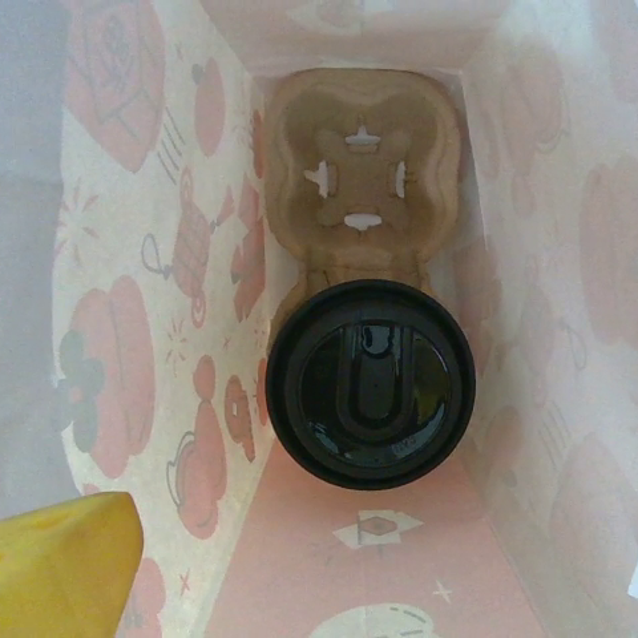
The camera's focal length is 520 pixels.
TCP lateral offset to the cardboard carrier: Left: 2.1 centimeters
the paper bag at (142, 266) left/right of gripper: Left
